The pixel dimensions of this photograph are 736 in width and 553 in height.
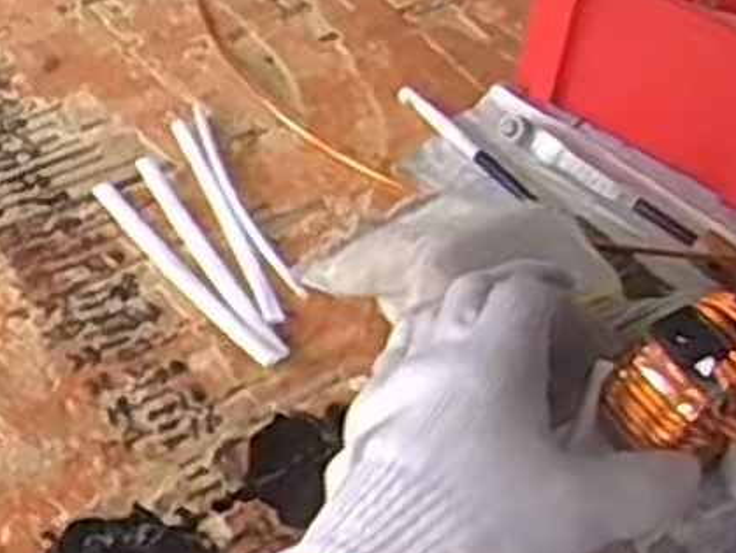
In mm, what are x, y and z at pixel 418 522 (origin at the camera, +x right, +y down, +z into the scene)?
(16, 79, 404)

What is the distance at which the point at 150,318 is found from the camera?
66.4cm

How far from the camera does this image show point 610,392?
1.547 ft

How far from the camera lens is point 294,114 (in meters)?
0.778

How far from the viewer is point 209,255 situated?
0.694 m

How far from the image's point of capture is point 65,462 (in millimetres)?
603

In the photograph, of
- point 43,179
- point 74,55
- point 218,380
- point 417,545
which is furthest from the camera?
point 74,55

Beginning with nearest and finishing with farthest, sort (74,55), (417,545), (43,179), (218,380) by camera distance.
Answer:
(417,545) → (218,380) → (43,179) → (74,55)

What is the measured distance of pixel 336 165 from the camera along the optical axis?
29.32 inches

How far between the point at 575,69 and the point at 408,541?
16.48 inches

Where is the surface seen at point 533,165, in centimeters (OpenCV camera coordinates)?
(10.0, -6.7, 75.6)

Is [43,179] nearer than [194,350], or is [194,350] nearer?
[194,350]

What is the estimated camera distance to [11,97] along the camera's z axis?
0.772m

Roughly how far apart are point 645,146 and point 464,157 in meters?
0.112

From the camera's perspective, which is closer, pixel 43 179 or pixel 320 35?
pixel 43 179

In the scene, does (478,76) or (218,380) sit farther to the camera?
(478,76)

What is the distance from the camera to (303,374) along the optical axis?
64.9 centimetres

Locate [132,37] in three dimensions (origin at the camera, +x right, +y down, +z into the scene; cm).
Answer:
(-15.5, -15.7, 82.3)

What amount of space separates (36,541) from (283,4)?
42.2 cm

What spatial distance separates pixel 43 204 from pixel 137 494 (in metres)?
0.202

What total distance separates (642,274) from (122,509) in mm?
302

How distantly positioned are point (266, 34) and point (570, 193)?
0.759ft

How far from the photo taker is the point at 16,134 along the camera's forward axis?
749 mm
